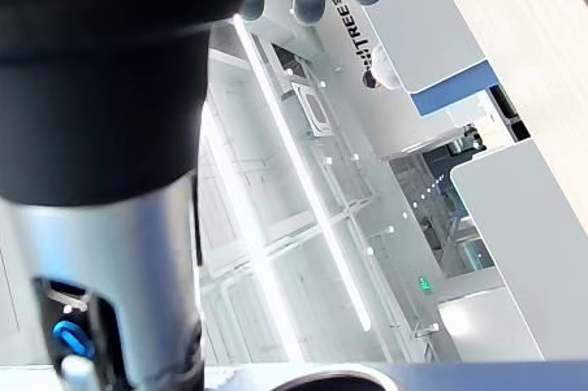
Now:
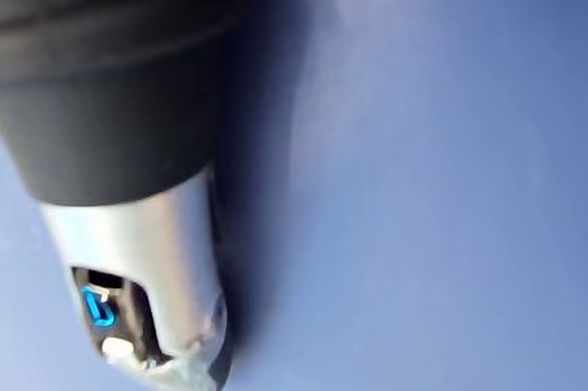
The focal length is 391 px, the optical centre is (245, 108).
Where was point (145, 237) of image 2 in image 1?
moved
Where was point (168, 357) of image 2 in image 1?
moved
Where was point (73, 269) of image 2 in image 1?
on the gripper
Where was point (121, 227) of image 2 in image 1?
moved
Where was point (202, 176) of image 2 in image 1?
on the gripper
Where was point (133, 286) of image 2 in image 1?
moved
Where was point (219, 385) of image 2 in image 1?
out of view
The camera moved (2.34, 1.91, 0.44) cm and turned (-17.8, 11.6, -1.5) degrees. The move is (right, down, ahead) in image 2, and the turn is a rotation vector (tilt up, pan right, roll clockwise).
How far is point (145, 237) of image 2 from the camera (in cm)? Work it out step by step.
Same point in image 1: it moved, so can't triangulate
Depth ≈ 8.5 cm
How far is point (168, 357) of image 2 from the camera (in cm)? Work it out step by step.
Same point in image 1: it moved, so can't triangulate
Depth ≈ 9.2 cm
